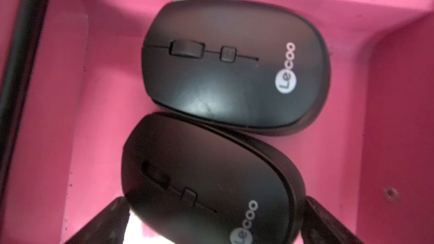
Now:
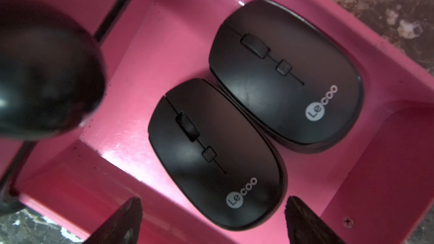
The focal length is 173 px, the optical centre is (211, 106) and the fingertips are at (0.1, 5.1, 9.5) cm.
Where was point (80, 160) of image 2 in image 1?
out of view
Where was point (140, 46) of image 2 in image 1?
[87, 117]
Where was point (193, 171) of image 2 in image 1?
[183, 224]
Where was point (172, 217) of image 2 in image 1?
out of view
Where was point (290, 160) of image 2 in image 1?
[289, 148]
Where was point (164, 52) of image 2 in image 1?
[114, 111]
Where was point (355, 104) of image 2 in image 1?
[321, 52]
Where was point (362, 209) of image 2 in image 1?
[396, 171]
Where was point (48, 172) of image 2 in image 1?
out of view
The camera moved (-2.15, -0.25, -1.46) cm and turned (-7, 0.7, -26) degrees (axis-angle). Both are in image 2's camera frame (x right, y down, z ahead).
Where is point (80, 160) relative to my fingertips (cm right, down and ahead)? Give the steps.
In image 1: out of view, so can't triangulate
Depth ≈ 12.2 cm
Right of the camera ≈ -9.3 cm
Down from the camera ≈ 3.6 cm
From the fingertips = (right, down, depth) - fingertips = (-9.3, 3.6, 12.2) - (0.1, 5.1, 9.5) = (-9.4, -1.5, 2.7) cm
Would the fingertips close on that exact spot? no
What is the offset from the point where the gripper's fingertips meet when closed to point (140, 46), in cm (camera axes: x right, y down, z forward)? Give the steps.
In image 1: (87, 117)
Lens distortion: small
Corrected for the turn = (87, 117) rotated by (7, -0.7, 26) degrees = (94, 39)
Parallax in x = 94 - 140 = -46 px
Pixels from centre = 94 - 211 = -117 px
Depth = (focal length · move right - pixels from centre · move ahead) / parallax = (173 · (-2.15) - (-117) · (-1.46)) / (-46) = (-371.95 - 170.82) / (-46) = -542.77 / (-46) = 11.8 cm
Right of the camera ≈ -4.9 cm
Down from the camera ≈ -3.8 cm
From the fingertips = (right, down, depth) - fingertips = (-4.9, -3.8, 11.8) - (0.1, 5.1, 9.5) = (-5.0, -8.9, 2.3) cm
Would the fingertips close on that exact spot? no
